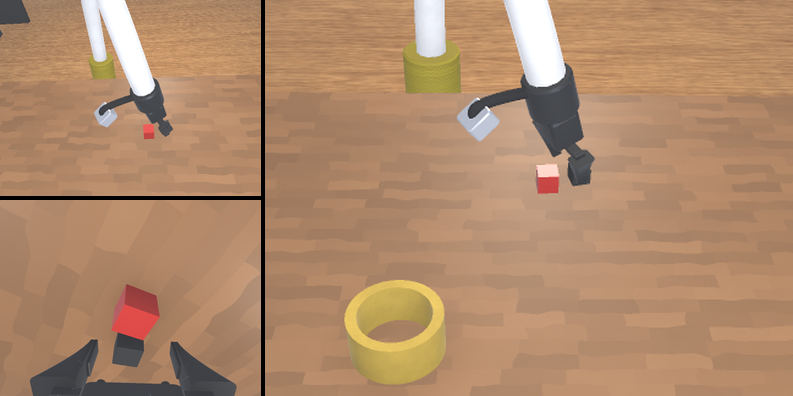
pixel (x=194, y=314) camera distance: 15 cm.
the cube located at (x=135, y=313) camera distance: 12 cm.
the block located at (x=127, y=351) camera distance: 15 cm.
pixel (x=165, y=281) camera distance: 14 cm.
